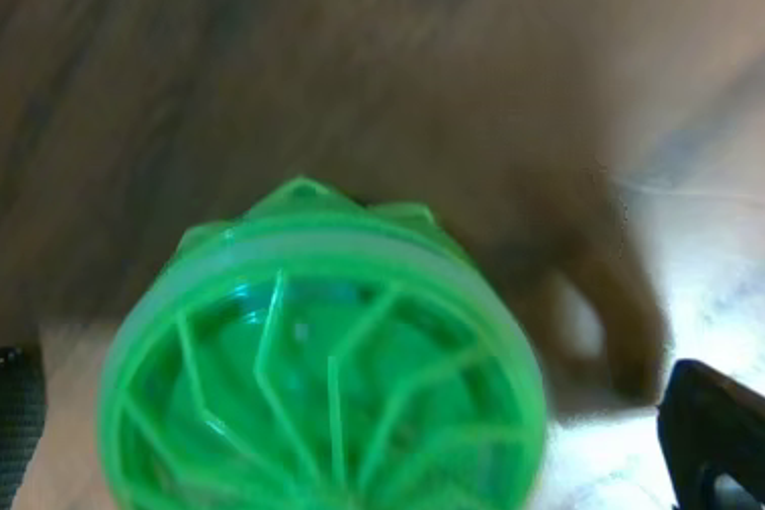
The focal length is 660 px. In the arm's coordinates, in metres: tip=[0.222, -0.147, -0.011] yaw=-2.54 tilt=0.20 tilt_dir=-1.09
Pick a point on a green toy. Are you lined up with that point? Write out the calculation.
Green toy: pixel (322, 405)
Going straight down, the gripper lands at: (340, 408)
Gap right in the picture ≈ -0.002 m
Gap up in the picture ≈ 0.013 m
Picture right, in the arm's axes = (cos(yaw), sin(yaw)) = (cos(-2.54), sin(-2.54)) = (-0.824, -0.566)
Picture up, in the arm's axes = (-sin(yaw), cos(yaw)) = (0.566, -0.824)
Move = gap right × picture right + gap up × picture up = -0.002 × (-0.824, -0.566) + 0.013 × (0.566, -0.824) = (0.009, -0.010) m
New position = tip + move = (0.222, -0.147) + (0.009, -0.010) = (0.231, -0.157) m
Distance to move = √(0.009² + (-0.010)²) = 0.013 m
Lined up (within 0.02 m)? 0.013 < 0.02, so yes
